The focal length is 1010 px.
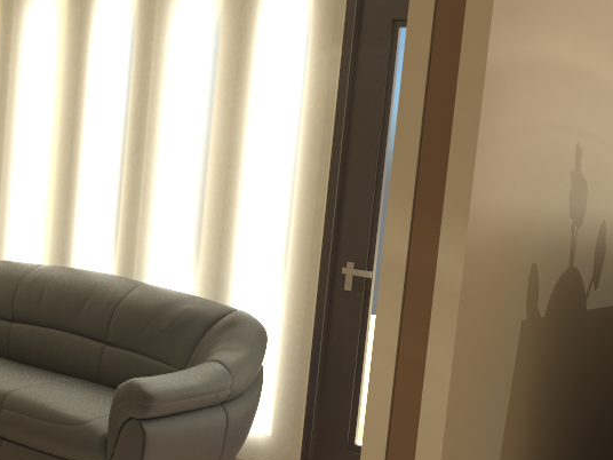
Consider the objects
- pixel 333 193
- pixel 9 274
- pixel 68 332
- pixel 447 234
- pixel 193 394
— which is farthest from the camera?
pixel 9 274

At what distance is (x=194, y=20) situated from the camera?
512 cm

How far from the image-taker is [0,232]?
5.90 m

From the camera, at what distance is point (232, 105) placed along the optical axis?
4981 millimetres

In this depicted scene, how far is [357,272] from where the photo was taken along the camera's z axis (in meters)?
4.58

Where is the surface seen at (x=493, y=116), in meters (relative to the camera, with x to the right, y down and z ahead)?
(0.22, -0.14, 1.24)

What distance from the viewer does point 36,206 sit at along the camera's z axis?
574cm

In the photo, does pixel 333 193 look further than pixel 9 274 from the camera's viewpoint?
No

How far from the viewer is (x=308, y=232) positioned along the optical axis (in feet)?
15.5

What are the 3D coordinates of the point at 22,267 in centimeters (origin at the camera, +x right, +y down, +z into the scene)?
(-152, 20, 538)

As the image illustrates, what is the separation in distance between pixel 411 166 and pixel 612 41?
1.67 ft

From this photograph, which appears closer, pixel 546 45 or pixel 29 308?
pixel 546 45

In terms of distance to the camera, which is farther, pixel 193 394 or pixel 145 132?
pixel 145 132

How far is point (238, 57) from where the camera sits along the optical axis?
4966 millimetres

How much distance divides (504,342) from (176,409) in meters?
2.87

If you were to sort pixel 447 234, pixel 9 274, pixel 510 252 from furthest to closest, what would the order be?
pixel 9 274
pixel 510 252
pixel 447 234

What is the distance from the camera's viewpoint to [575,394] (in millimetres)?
1632

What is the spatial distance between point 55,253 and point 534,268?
4.58m

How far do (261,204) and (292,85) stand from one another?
1.91 feet

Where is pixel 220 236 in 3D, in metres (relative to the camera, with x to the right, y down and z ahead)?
(-0.43, 0.03, 5.01)

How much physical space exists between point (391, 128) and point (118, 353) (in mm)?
1657

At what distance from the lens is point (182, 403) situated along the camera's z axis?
13.4 feet

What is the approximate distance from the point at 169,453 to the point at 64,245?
6.36ft
